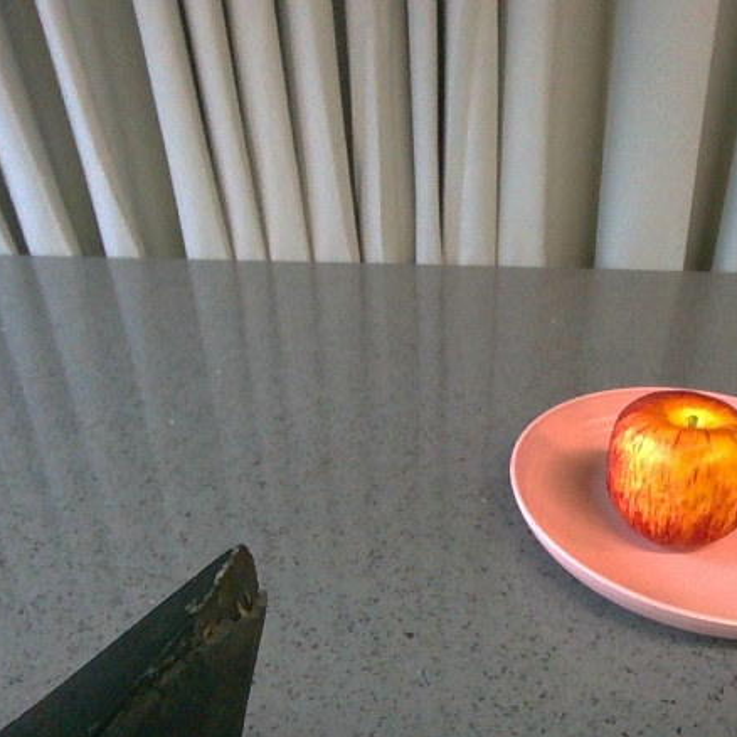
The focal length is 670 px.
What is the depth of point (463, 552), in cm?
33.1
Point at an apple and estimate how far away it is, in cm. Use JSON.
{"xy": [682, 453], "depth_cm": 29.1}
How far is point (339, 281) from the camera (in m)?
0.688
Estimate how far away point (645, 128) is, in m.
0.656
